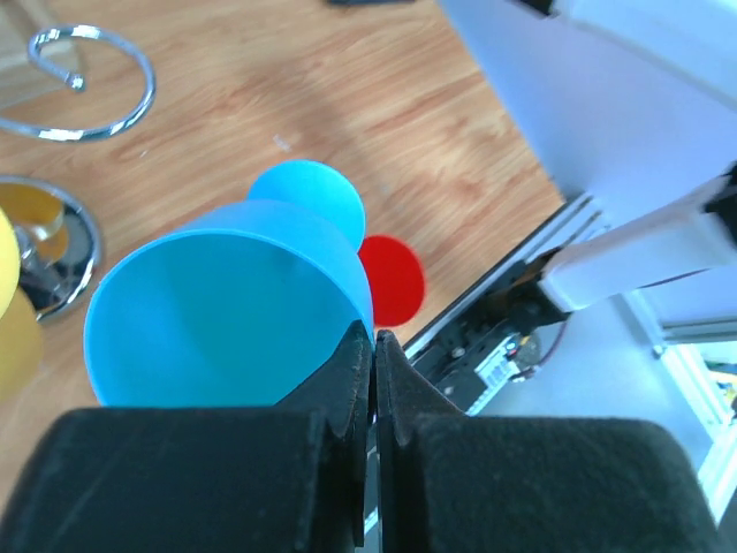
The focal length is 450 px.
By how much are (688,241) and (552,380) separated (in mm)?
367

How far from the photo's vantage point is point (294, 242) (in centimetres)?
12.2

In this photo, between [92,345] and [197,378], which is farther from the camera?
[197,378]

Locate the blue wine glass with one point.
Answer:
(219,294)

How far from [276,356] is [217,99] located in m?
0.459

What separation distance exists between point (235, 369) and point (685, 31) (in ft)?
1.068

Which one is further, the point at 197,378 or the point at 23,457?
the point at 23,457

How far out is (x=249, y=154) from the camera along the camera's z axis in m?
0.537

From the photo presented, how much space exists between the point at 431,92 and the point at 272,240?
63.3 centimetres

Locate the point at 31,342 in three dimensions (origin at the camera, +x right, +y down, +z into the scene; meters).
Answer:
(-0.188, 0.034, 0.242)

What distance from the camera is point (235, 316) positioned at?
0.576 feet

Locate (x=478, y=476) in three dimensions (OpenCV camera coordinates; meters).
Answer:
(0.007, 0.014, 0.032)

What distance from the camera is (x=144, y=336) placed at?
14.2cm

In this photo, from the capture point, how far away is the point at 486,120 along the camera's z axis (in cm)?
71.4

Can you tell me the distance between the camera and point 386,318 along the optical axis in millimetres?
412

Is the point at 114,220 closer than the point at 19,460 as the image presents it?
No

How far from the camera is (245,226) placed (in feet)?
0.389

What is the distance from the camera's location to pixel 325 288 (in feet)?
0.587
